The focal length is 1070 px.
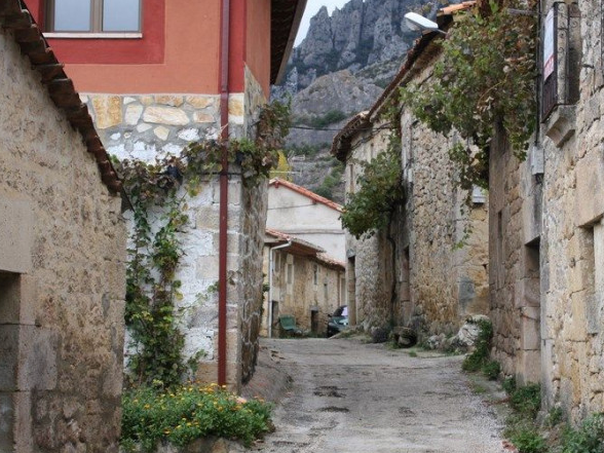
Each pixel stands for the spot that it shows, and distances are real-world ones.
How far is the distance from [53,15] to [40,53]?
5.15m

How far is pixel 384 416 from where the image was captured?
10.9 m

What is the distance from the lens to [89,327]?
729cm

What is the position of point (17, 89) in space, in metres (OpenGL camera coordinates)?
(-1.61, 0.77, -6.14)

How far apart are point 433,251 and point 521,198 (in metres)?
7.94

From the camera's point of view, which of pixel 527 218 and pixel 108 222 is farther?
pixel 527 218

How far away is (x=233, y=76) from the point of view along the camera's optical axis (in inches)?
428

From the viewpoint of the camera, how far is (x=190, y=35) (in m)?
10.9

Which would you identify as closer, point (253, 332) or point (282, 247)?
point (253, 332)

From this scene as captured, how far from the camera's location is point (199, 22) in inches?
432

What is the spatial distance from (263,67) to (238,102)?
164cm

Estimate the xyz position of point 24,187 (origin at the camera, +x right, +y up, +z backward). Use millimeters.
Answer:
(-1583, 223, -6170)

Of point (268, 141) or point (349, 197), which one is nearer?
point (268, 141)

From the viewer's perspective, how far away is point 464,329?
16.4 meters

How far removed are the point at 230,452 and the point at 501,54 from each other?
15.1 feet

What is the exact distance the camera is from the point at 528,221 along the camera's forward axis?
35.8 ft

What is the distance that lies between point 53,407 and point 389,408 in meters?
5.43

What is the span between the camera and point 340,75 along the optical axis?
7879 centimetres

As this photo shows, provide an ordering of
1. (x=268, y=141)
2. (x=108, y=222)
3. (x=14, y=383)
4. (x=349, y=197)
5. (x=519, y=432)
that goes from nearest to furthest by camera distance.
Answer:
1. (x=14, y=383)
2. (x=108, y=222)
3. (x=519, y=432)
4. (x=268, y=141)
5. (x=349, y=197)

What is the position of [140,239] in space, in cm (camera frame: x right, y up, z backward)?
(-162, -13, -1082)

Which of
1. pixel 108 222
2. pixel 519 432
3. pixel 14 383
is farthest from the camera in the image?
pixel 519 432

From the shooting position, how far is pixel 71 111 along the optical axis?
22.3 feet

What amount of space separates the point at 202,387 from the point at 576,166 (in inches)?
167
